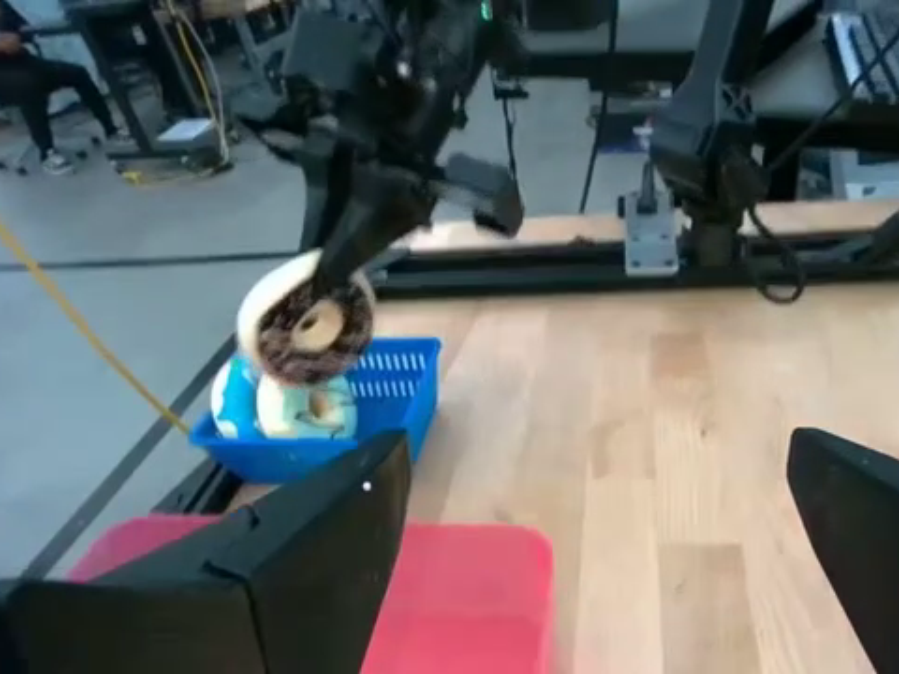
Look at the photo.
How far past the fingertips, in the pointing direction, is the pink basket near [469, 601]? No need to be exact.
0.17 meters
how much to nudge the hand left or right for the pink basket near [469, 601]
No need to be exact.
left 0.05 meters
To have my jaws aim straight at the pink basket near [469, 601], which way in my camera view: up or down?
down
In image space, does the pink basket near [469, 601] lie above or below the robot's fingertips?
below
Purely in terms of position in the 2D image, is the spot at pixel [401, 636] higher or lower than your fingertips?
lower
